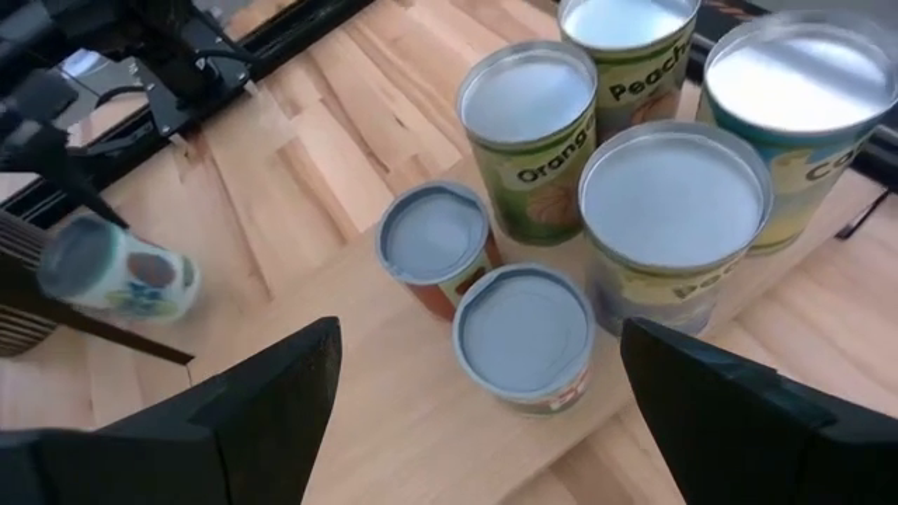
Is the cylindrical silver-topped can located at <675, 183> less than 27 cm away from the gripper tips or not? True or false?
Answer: true
